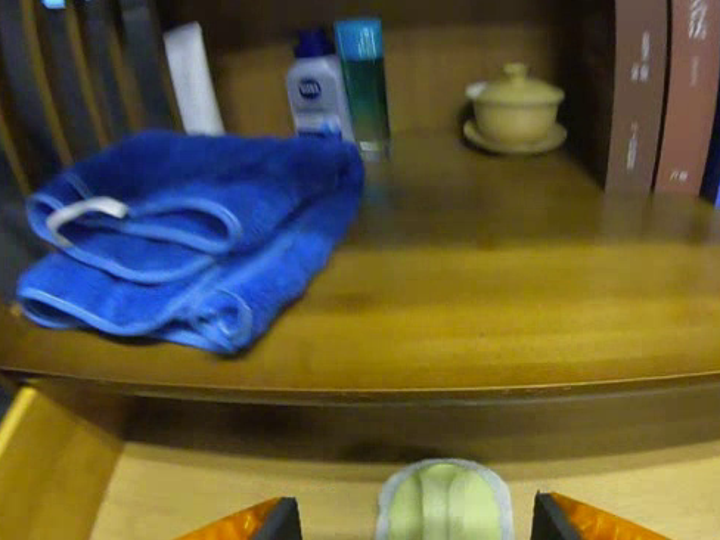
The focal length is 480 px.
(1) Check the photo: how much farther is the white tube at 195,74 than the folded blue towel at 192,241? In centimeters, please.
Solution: About 14.9 centimetres.
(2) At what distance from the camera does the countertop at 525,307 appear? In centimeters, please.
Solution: About 22.0 centimetres.
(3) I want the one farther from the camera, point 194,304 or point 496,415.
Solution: Point 496,415.
